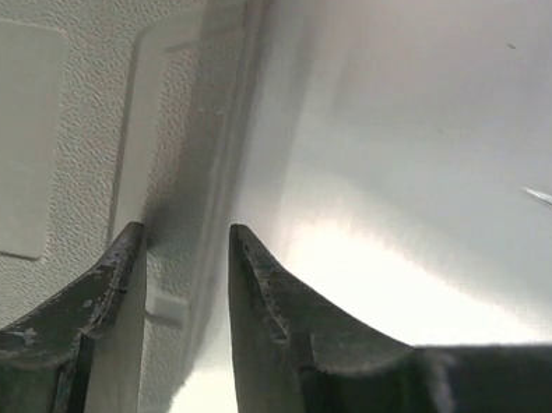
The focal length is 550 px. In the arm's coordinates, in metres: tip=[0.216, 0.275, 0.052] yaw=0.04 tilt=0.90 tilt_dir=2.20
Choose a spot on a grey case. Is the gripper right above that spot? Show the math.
Grey case: at (31, 10)
Where the gripper would land: (268, 199)
Offset right in the picture ≈ -0.042 m
Offset up in the picture ≈ 0.060 m
Picture right, in the arm's axes = (cos(yaw), sin(yaw)) = (cos(0.04), sin(0.04)) = (0.999, 0.040)
Picture up, in the arm's axes = (-sin(yaw), cos(yaw)) = (-0.040, 0.999)
Move = offset right × picture right + offset up × picture up = -0.042 × (0.999, 0.040) + 0.060 × (-0.040, 0.999) = (-0.044, 0.058) m
New position = tip + move = (0.216, 0.275) + (-0.044, 0.058) = (0.172, 0.333) m
Length of the move = √((-0.044)² + 0.058²) = 0.073 m
Lined up (within 0.02 m)? 0.073 ≥ 0.02, so no
